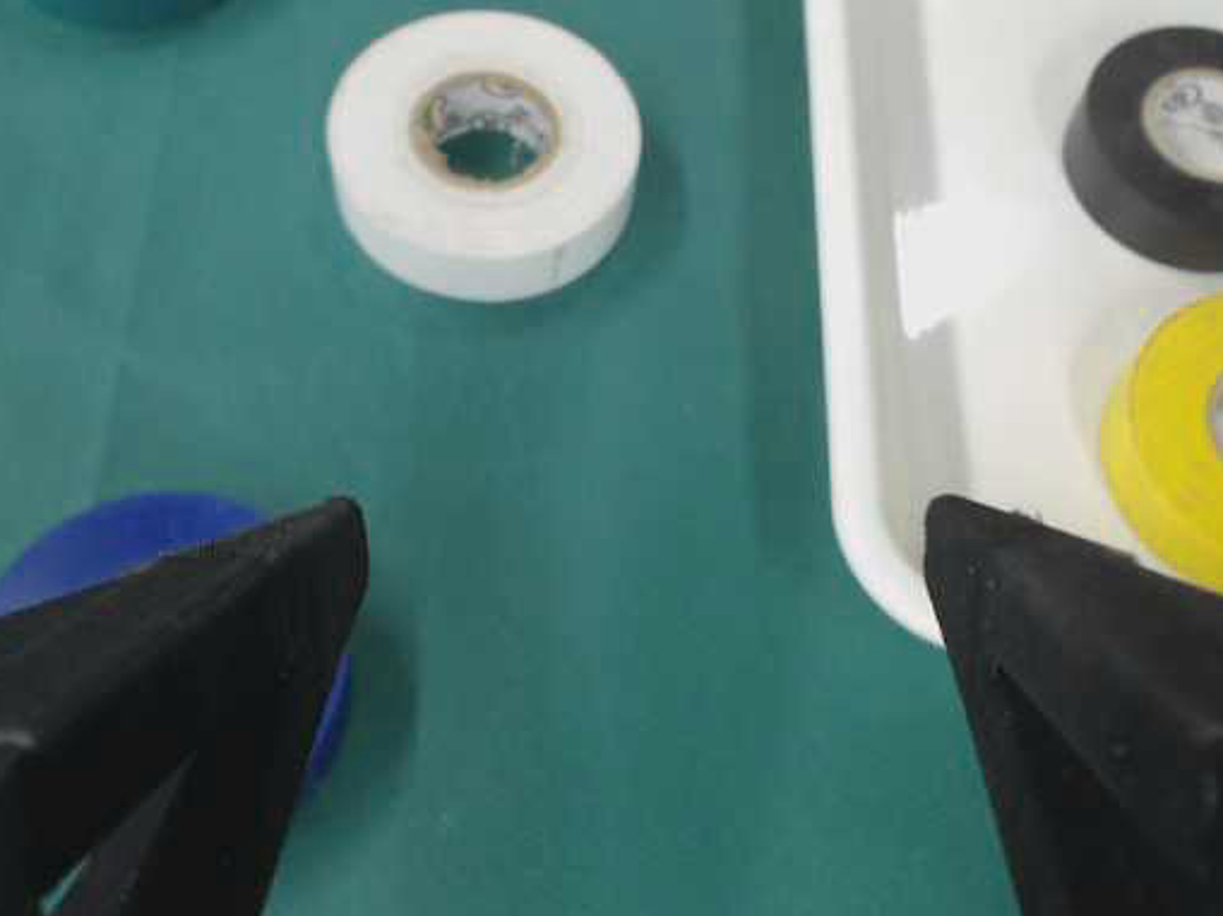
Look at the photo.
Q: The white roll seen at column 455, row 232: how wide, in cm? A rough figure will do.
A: Somewhere near 7cm.
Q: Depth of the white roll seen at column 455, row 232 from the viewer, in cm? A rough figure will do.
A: It's roughly 36cm from the lens.
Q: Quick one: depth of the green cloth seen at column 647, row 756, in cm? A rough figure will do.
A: The camera is 33cm from the green cloth seen at column 647, row 756.
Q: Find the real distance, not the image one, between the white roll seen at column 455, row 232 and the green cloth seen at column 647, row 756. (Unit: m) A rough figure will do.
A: Best guess: 0.13m.
